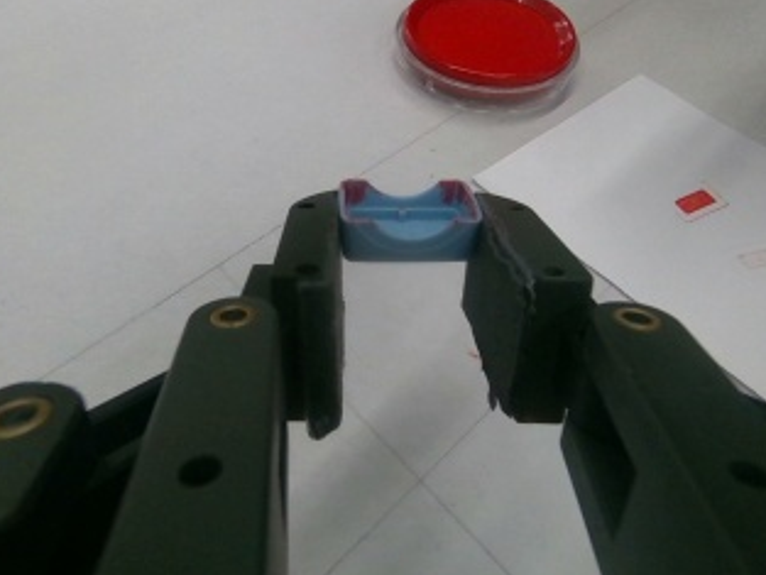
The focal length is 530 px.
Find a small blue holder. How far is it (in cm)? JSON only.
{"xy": [417, 228], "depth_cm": 8.5}
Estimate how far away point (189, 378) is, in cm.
6.2
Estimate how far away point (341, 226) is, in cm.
8.8
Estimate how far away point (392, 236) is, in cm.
8.4
